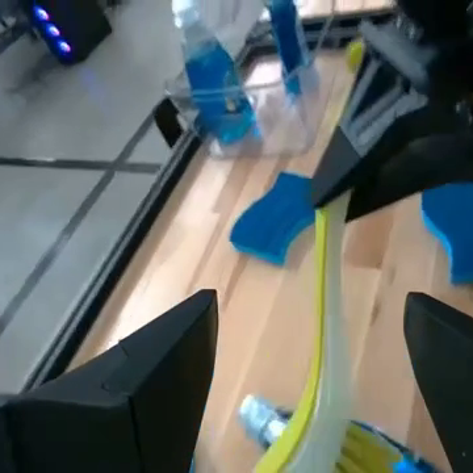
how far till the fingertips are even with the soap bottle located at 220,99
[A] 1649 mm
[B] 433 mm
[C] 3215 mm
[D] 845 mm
B
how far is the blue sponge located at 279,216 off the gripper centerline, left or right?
Left: 13 mm
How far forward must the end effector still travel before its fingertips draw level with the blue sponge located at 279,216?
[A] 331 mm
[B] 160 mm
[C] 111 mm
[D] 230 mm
A
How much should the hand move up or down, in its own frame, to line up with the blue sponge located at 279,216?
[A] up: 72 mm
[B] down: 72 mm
B
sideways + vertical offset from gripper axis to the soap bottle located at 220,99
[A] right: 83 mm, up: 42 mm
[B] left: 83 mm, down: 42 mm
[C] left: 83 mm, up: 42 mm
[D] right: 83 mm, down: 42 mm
C
